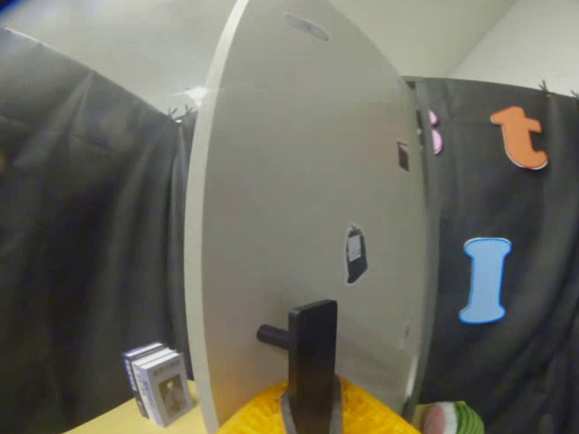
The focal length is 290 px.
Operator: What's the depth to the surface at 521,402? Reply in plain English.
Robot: 53.8 centimeters or so.
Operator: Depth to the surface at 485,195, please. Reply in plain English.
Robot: Estimated at 71.8 centimeters.
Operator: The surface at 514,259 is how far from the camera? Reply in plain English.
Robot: The camera is 65.5 centimeters from the surface at 514,259.
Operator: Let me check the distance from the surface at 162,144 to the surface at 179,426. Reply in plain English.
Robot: About 111.1 centimeters apart.
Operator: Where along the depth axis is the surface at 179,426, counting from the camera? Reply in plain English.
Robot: It's about 52.7 centimeters away.
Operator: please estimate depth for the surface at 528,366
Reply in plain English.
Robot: Estimated at 56.3 centimeters.
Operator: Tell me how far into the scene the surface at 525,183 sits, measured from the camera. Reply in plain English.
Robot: Maybe 66.4 centimeters.
